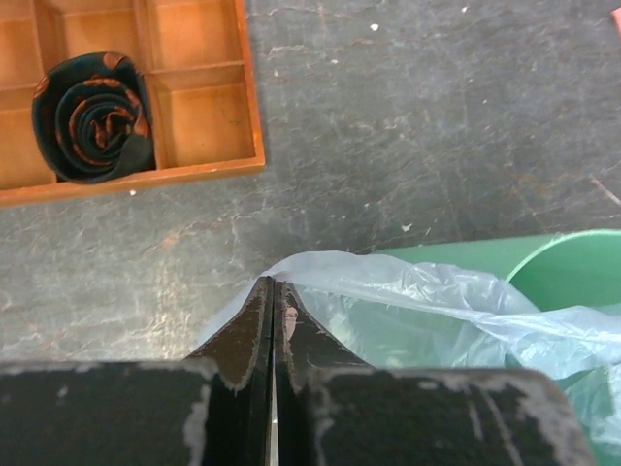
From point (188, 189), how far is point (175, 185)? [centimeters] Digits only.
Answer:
1.3
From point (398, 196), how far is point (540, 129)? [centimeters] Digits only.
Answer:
17.1
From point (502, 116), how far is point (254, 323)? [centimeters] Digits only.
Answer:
42.9
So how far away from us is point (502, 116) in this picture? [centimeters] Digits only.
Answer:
44.5
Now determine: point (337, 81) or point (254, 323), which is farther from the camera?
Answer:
point (337, 81)
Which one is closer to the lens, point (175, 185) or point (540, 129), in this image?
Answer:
point (175, 185)
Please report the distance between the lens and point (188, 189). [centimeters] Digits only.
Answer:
38.9
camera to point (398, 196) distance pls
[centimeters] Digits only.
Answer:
42.4
